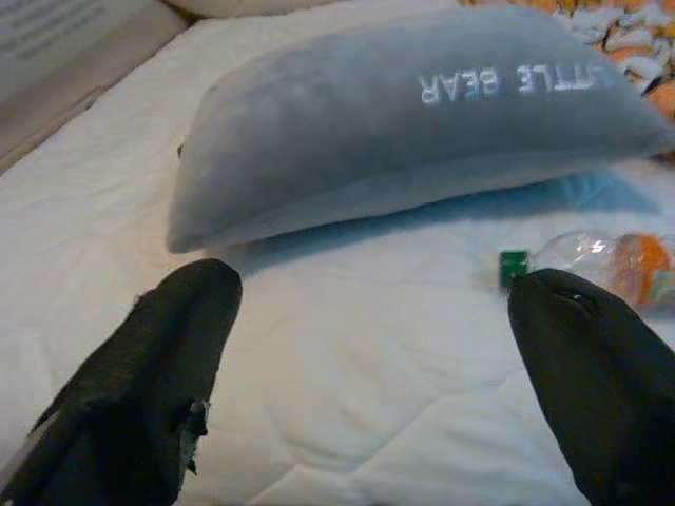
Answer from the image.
### Can you tell if the pillow at pixel x=423, y=115 is more than 20 centimeters away from the camera? Answer in JSON.
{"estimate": true}

### The spot at pixel x=579, y=18 or the spot at pixel x=599, y=74, which one's closer? Answer in JSON.
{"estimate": "spot at pixel x=599, y=74"}

### In this image, which is closer: the spot at pixel x=470, y=266 or the spot at pixel x=297, y=473? Answer in JSON.
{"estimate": "spot at pixel x=297, y=473"}

